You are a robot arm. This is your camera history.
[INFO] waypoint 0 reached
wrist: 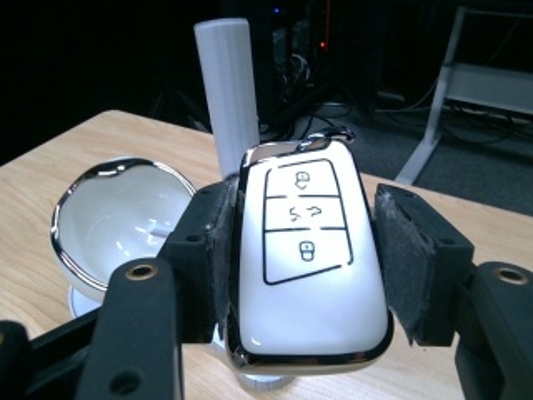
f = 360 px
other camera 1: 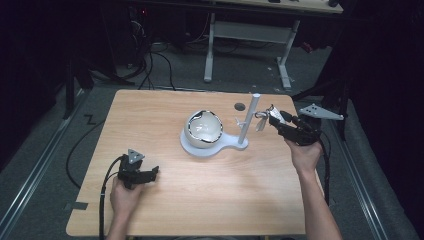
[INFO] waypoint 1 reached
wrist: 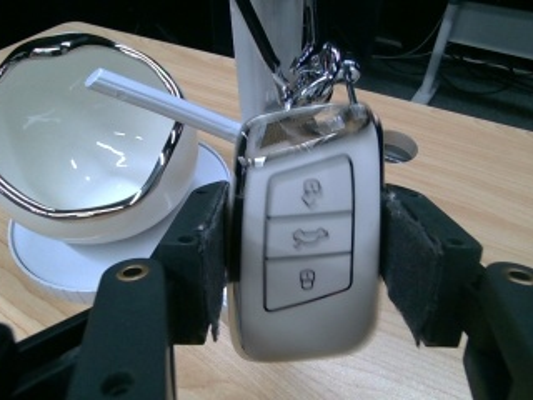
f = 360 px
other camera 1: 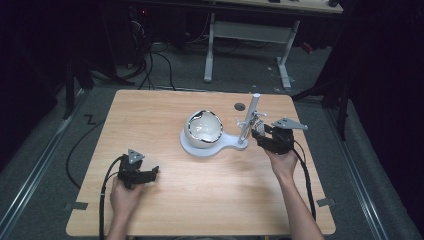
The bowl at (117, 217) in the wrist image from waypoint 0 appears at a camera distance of 35.3 cm.
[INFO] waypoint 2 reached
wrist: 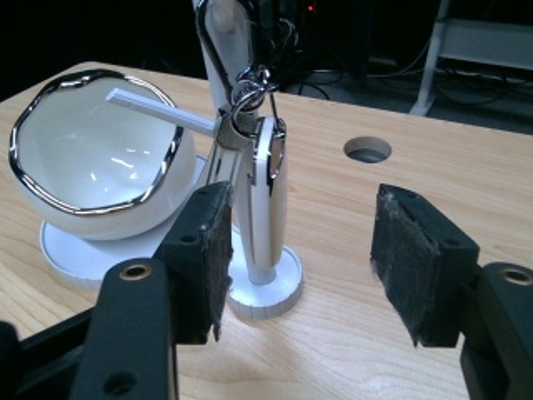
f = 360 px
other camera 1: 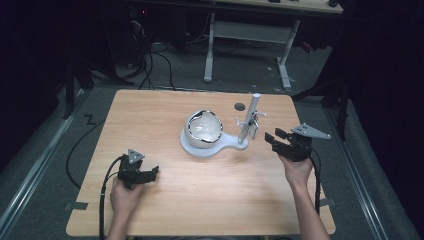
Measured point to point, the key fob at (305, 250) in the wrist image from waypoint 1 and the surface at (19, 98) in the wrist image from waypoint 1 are 23.1 cm apart.
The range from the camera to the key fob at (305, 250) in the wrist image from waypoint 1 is 9.0 cm.
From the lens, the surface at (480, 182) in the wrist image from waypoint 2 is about 33.0 cm away.
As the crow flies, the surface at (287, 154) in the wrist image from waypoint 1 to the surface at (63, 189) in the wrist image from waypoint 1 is 22.3 cm.
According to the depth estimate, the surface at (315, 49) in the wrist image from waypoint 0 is 192.3 cm from the camera.
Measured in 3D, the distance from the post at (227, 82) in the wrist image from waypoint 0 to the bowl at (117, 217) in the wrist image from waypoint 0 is 25.6 cm.
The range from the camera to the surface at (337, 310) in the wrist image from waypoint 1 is 9.0 cm.
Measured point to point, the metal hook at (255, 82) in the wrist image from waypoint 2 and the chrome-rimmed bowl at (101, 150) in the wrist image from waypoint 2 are 22.7 cm apart.
